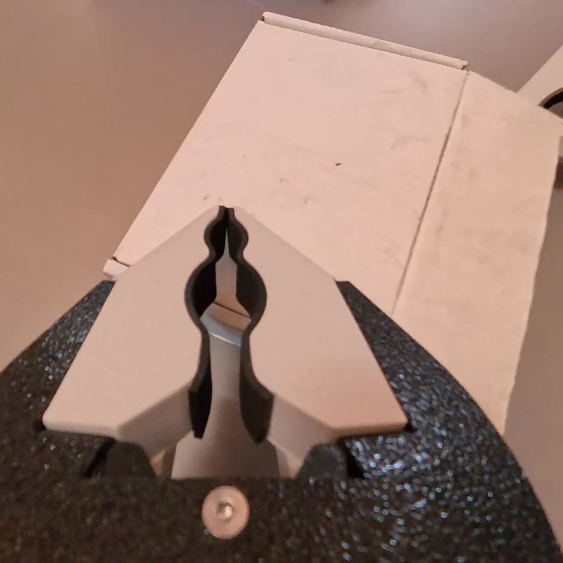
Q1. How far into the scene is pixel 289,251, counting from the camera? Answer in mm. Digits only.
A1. 110

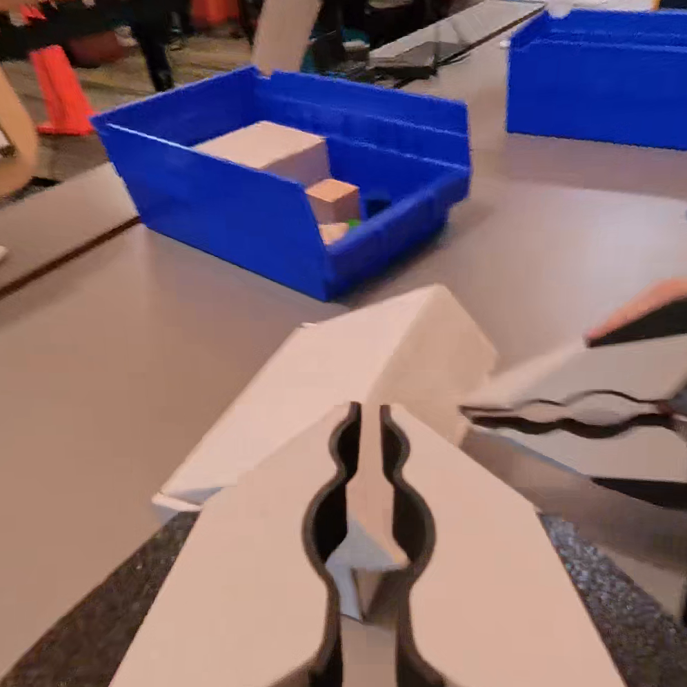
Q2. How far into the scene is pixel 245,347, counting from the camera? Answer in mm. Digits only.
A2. 451

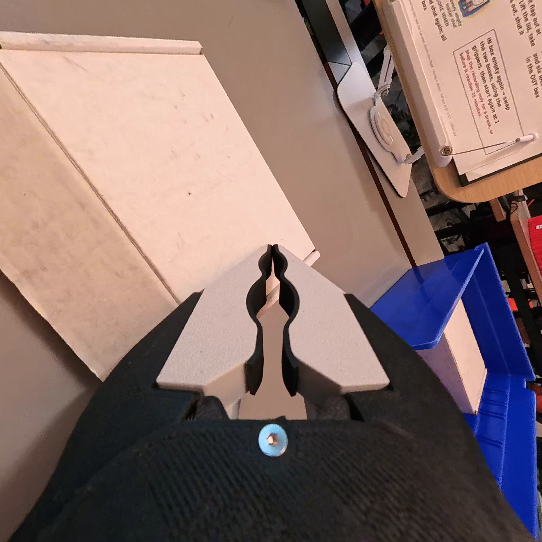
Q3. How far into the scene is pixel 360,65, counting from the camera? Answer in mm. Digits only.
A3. 463

